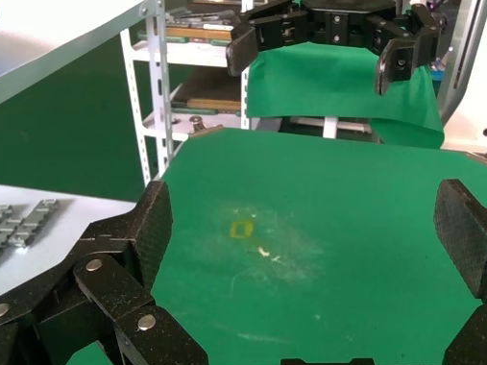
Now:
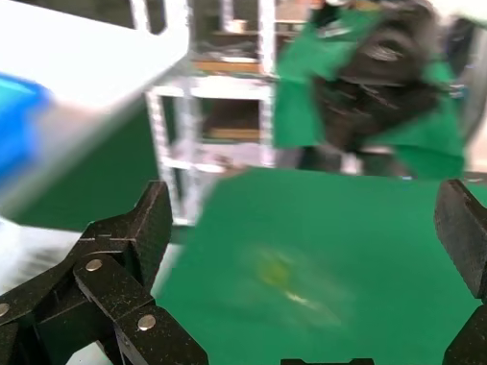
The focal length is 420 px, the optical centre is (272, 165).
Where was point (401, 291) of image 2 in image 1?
[356, 244]
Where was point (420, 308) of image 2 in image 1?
[373, 260]
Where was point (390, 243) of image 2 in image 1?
[350, 199]
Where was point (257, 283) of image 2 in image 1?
[213, 234]
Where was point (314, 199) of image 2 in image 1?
[277, 157]
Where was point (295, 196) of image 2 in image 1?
[258, 153]
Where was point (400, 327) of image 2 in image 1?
[352, 277]
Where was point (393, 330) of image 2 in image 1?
[345, 280]
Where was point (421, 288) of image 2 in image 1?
[376, 242]
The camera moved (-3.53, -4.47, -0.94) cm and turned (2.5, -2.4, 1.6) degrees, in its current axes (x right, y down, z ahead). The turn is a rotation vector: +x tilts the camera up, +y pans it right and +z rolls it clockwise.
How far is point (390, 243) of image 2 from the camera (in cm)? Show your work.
Match in image 1: (350, 199)
Lens distortion: small
Without the rotation = (350, 199) rotated by (-2.5, 2.4, -1.6) degrees = (370, 215)
Parallax in y = 215 - 243 = -28 px
Pixels from centre = 215 - 165 = 50 px
Depth = (focal length * move down - pixels from centre * move ahead) / parallax = (420 * (-4.47) - 50 * (-0.94)) / (-28) = (-1877.4 - (-47)) / (-28) = -1830.4 / (-28) = 65.4 cm
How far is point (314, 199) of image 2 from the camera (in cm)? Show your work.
Match in image 1: (277, 157)
Lens distortion: small
Without the rotation = (277, 157) rotated by (-2.5, 2.4, -1.6) degrees = (295, 175)
Parallax in y = 175 - 199 = -24 px
Pixels from centre = 175 - 165 = 10 px
Depth = (focal length * move down - pixels from centre * move ahead) / parallax = (420 * (-4.47) - 10 * (-0.94)) / (-24) = (-1877.4 - (-9.4)) / (-24) = -1868 / (-24) = 77.8 cm
